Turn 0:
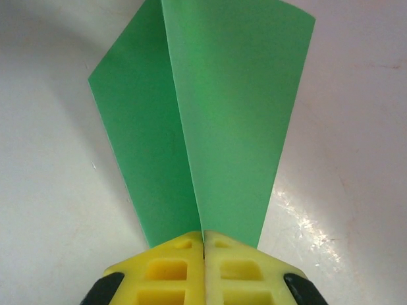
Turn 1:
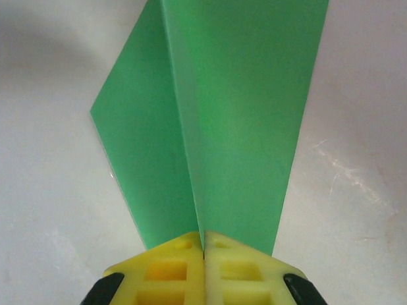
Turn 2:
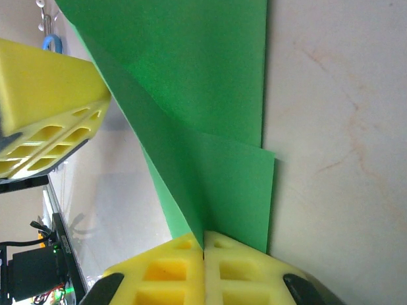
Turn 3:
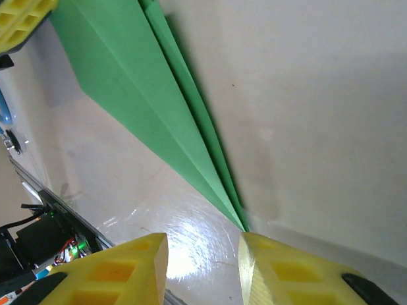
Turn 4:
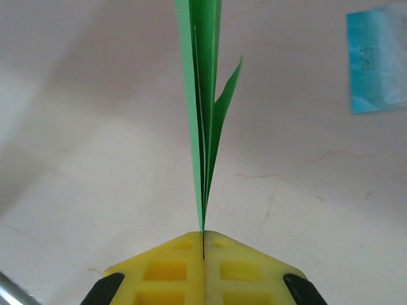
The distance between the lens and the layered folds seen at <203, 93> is 101mm.
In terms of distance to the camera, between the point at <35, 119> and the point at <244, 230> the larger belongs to the point at <35, 119>.
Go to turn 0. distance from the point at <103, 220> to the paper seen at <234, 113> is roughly 77mm
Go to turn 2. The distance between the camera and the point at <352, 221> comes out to 61mm.
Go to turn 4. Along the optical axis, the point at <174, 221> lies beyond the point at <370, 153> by 44mm.
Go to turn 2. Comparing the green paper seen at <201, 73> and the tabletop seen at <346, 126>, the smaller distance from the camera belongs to the tabletop.
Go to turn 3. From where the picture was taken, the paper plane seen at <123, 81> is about 130mm away.
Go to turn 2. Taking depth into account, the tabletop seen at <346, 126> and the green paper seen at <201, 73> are 46mm apart.
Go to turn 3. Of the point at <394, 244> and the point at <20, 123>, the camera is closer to the point at <394, 244>.
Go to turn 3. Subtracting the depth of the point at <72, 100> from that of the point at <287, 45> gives -119mm.
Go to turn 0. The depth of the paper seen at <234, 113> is 129mm.
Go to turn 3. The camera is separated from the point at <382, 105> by 61mm.
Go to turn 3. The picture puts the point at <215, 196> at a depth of 118mm.
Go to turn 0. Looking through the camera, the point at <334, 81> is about 152mm away.
